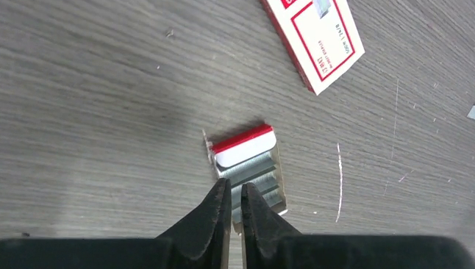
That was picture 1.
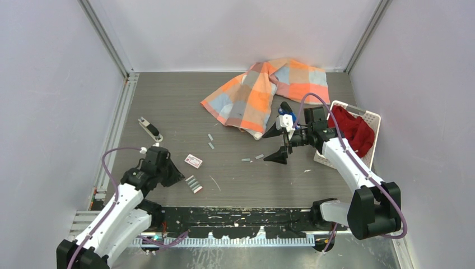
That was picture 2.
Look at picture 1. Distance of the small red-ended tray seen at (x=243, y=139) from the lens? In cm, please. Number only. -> 18.1
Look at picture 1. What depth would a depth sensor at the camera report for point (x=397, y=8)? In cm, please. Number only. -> 20.2
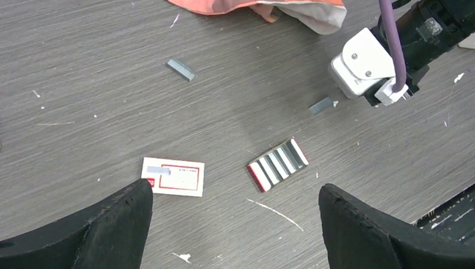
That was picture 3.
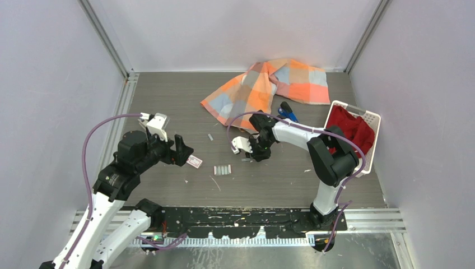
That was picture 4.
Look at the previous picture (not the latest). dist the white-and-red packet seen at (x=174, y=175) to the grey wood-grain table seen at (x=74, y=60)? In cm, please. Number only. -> 18.1
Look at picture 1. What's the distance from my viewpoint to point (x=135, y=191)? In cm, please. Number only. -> 17.8
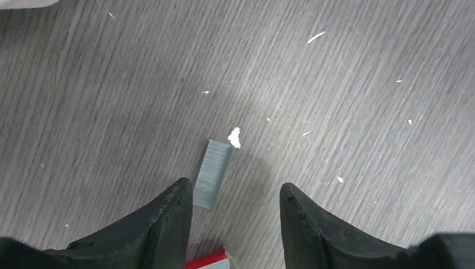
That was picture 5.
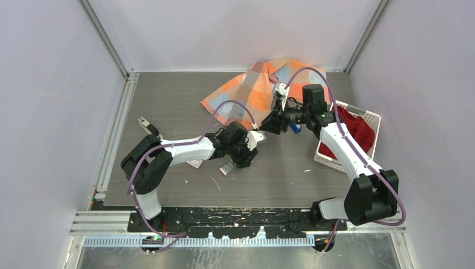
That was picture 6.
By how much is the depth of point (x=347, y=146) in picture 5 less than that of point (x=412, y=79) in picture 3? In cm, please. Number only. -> 15.0
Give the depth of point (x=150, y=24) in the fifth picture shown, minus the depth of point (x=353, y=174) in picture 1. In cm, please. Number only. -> -10.0
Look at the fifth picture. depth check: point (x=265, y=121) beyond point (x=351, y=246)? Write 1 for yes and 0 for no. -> 1
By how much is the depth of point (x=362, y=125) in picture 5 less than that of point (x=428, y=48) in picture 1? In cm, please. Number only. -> 5.7
